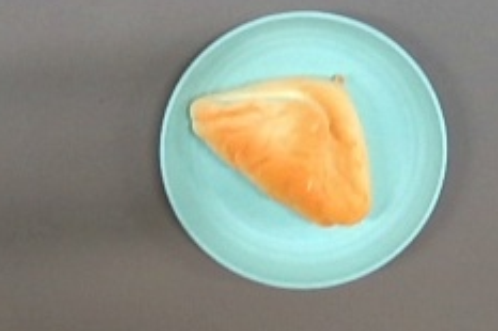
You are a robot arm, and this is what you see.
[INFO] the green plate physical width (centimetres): 20.0
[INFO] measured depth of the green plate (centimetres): 59.5
